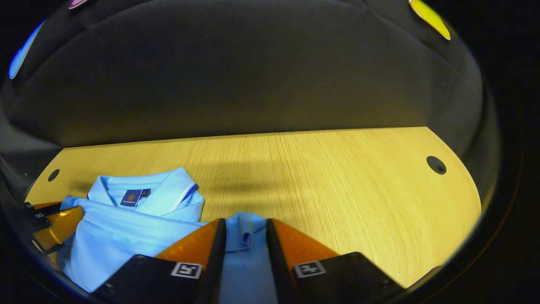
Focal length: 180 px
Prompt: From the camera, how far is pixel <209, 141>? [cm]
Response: 25.6

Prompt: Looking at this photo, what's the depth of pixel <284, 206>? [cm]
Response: 17.4

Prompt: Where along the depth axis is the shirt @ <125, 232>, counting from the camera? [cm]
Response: 11.2

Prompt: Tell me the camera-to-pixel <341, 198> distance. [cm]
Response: 18.0

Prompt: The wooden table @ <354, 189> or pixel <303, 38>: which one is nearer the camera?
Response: pixel <303, 38>

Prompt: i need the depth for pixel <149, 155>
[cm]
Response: 21.9

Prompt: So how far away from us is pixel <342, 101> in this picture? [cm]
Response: 23.1

